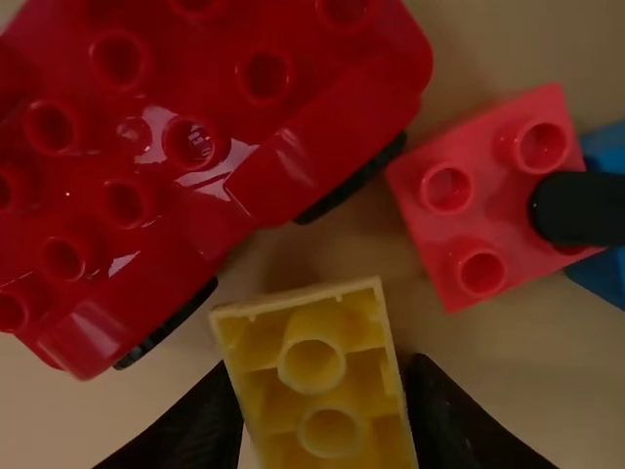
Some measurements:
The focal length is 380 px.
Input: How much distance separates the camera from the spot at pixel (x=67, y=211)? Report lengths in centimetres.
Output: About 6.8 cm.
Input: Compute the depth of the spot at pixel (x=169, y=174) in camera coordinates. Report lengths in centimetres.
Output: About 6.5 cm.
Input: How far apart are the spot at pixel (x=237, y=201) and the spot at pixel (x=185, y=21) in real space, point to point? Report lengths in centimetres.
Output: About 2.9 cm.
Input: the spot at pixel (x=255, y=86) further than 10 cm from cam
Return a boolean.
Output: False
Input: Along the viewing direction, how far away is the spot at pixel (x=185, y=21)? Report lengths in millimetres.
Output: About 59 mm.
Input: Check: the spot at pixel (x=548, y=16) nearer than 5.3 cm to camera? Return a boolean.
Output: False
